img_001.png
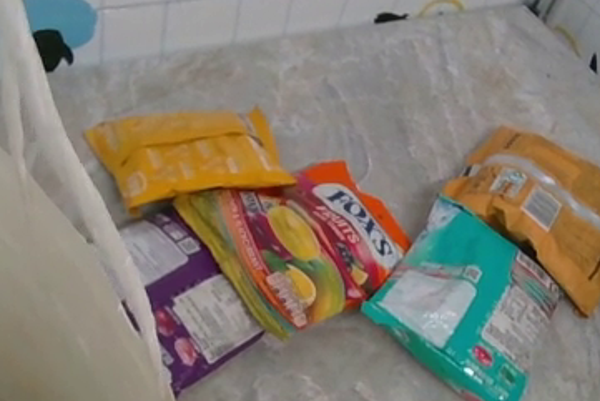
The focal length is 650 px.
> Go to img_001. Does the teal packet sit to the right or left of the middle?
right
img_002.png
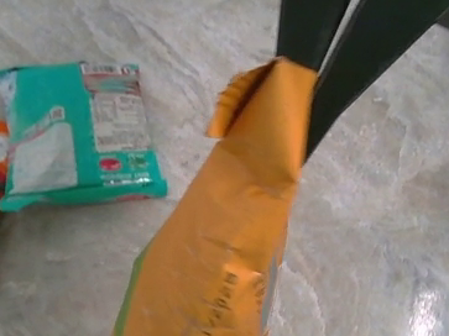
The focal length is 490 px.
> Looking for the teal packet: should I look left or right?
left
